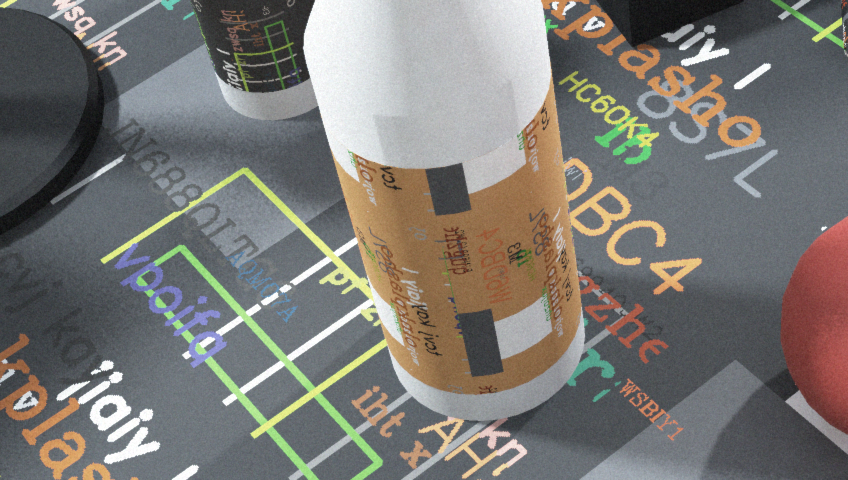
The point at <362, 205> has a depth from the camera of 46cm.
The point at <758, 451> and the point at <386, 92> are 17cm apart.
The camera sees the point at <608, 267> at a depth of 56cm.
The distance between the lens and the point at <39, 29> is 66cm.
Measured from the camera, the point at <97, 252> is 60cm away.
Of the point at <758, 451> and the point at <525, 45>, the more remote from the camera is the point at <758, 451>.
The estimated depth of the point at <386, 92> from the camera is 42cm.
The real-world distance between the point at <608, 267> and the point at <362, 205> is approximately 13cm.
